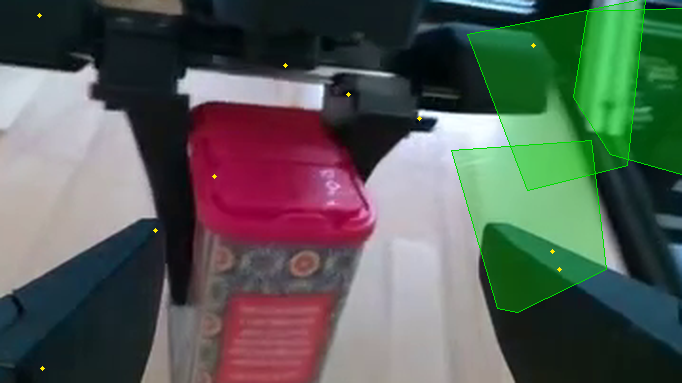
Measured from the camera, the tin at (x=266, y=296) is 16.8 cm away.
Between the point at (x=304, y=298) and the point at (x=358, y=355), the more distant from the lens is the point at (x=358, y=355).
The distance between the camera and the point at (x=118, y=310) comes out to 8.2 cm.
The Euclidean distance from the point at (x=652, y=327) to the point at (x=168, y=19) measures 15.1 cm.
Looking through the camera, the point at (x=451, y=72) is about 20.2 cm away.
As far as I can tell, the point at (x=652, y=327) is 7.3 cm from the camera.
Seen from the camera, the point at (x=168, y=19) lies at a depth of 17.8 cm.
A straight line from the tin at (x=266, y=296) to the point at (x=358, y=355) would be 10.9 cm long.
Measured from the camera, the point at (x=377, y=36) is 14.2 cm away.
